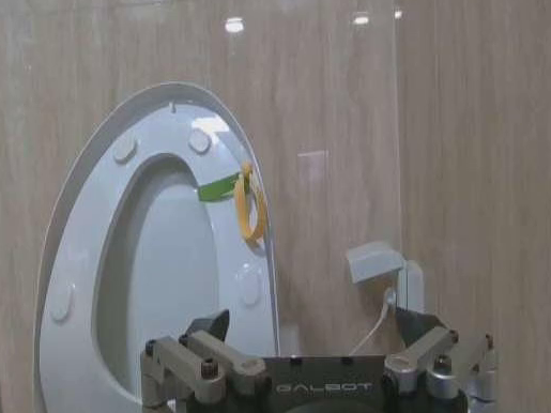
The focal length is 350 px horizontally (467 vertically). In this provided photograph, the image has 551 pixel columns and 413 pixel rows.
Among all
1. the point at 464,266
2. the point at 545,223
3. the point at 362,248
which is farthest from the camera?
the point at 362,248

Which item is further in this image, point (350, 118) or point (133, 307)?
point (350, 118)

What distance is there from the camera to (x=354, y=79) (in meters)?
0.86

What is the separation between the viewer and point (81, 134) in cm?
90.3

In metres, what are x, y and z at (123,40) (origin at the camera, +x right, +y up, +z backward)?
(-0.380, 0.314, -0.901)

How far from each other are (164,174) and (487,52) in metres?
0.54

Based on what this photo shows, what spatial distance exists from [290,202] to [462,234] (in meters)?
0.43

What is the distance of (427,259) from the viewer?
691 millimetres

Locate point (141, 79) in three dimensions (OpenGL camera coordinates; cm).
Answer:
(-33.3, 23.9, -89.7)

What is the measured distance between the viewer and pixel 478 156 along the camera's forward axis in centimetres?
49.0

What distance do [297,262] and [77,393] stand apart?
0.50 meters

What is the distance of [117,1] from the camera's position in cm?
90.1

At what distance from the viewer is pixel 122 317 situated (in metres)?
0.62

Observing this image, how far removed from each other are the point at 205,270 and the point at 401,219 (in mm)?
493

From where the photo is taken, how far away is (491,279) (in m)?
0.46

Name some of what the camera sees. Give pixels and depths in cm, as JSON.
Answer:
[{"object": "lid", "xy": [164, 274], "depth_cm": 62.2}]

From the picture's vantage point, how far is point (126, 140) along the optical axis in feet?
2.07

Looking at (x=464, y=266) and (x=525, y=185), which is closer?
(x=525, y=185)
